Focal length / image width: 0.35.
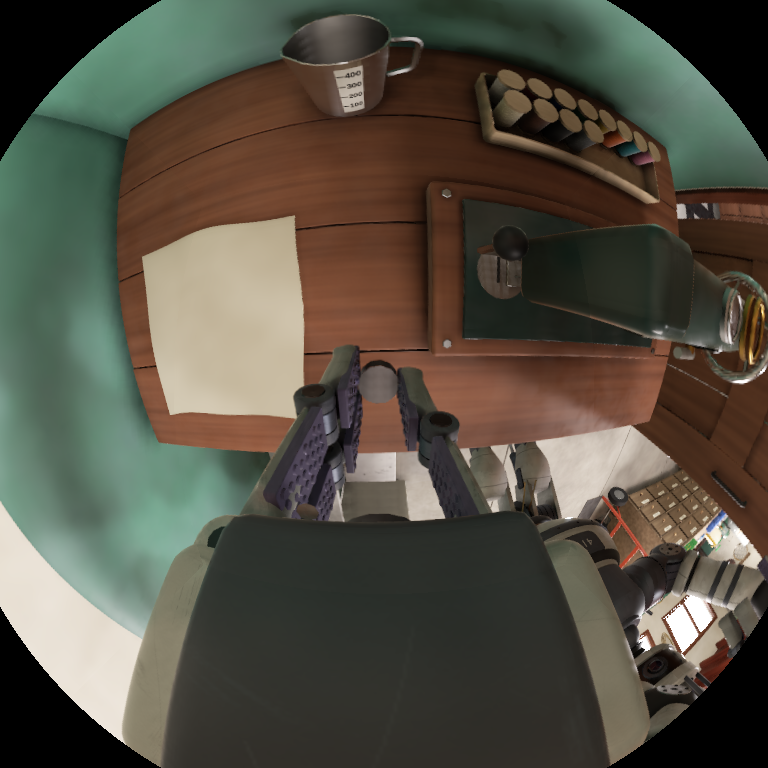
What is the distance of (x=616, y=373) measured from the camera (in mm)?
307

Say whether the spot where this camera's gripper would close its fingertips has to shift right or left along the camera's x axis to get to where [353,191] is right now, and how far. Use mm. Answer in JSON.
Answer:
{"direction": "left", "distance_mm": 29}

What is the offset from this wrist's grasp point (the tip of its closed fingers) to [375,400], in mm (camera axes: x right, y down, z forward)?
(-2, 2, 13)

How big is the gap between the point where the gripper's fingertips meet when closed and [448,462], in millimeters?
60

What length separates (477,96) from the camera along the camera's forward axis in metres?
0.167

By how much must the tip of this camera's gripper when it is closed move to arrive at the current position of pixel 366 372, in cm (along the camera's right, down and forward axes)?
(-0.7, -1.3, 0.7)

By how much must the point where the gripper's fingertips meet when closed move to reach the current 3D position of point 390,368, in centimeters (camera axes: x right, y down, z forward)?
(0.6, -1.6, 1.7)

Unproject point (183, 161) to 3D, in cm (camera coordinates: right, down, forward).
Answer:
(-26.1, -29.0, 18.9)

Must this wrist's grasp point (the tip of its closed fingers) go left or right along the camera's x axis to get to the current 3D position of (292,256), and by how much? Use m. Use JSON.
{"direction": "left", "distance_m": 0.095}

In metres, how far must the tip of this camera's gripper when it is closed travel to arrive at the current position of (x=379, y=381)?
0.012

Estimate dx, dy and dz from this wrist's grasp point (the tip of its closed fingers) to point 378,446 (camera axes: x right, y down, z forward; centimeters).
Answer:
(-0.5, 7.4, 20.9)

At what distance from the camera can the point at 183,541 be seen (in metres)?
0.380

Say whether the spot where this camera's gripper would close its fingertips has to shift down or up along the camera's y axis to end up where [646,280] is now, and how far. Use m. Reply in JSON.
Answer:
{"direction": "up", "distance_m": 0.046}

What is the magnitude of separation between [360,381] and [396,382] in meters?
0.019

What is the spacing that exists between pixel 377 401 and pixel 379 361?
2.2 centimetres

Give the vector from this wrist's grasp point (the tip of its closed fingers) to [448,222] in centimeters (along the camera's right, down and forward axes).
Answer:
(6.3, -15.9, 8.2)

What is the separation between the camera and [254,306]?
270 millimetres

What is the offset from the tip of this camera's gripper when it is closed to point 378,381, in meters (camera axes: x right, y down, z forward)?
(-0.001, -0.009, 0.009)

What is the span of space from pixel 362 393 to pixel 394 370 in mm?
22

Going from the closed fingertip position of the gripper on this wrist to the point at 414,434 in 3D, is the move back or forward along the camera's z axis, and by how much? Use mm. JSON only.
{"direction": "back", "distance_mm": 27}
